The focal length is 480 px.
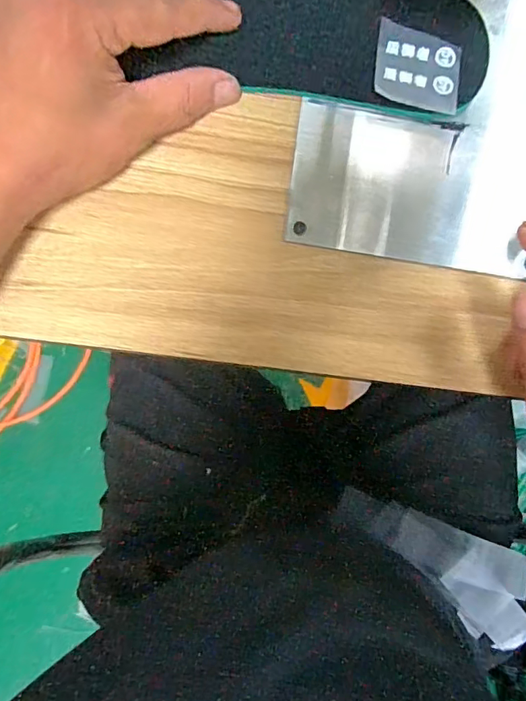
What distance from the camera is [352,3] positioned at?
269 millimetres

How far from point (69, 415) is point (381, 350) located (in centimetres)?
95.7

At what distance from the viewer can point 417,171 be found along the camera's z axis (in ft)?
0.864

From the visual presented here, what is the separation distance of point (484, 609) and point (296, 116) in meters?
0.445

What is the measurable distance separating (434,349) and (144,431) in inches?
12.51

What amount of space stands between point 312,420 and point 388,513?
124 mm

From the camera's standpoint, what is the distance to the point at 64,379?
1.075 m

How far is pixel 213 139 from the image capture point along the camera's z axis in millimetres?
271

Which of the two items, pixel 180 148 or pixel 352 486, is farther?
pixel 352 486

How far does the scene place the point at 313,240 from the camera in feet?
0.872

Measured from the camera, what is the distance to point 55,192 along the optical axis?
0.810 feet

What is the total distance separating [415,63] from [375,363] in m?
0.152

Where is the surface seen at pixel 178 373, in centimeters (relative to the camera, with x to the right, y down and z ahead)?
(-8.0, 2.6, 48.4)

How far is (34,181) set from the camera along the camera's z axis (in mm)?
233

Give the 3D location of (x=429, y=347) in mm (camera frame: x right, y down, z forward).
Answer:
(91, -1, 256)

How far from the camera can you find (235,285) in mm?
267

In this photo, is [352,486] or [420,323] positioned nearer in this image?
[420,323]

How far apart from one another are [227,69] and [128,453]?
0.345m

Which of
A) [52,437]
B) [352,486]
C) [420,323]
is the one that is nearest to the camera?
[420,323]

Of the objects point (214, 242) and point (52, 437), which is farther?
point (52, 437)

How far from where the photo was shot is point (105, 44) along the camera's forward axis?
0.223 m

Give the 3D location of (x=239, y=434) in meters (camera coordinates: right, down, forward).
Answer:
(-0.022, 0.086, 0.481)

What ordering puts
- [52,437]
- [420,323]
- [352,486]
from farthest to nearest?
[52,437] → [352,486] → [420,323]
